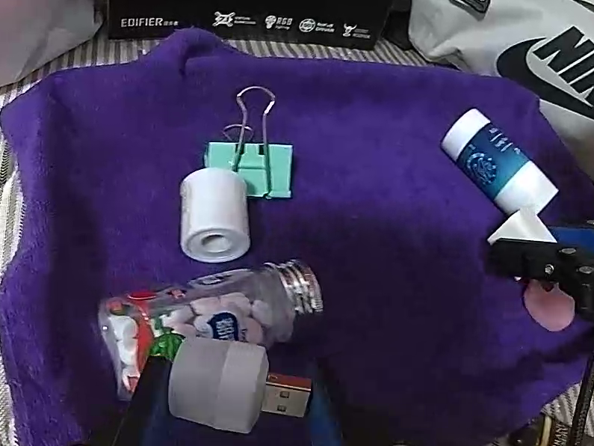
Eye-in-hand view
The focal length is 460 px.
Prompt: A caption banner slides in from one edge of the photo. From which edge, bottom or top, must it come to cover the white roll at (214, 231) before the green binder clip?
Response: bottom

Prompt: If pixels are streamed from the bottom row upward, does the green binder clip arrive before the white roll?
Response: no

